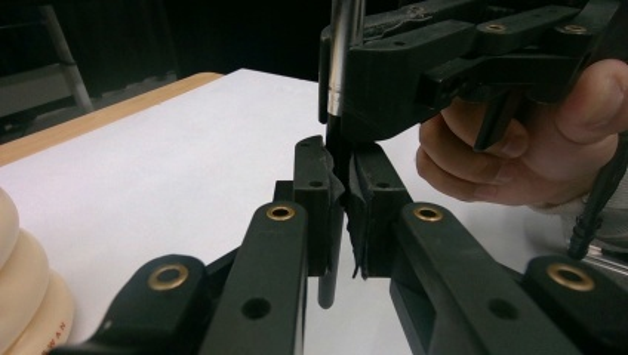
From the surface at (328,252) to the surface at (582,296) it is 5.5 cm.
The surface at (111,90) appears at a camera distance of 210.2 cm.
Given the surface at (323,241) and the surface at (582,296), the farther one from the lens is the surface at (323,241).
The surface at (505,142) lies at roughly 14.4 cm from the camera.
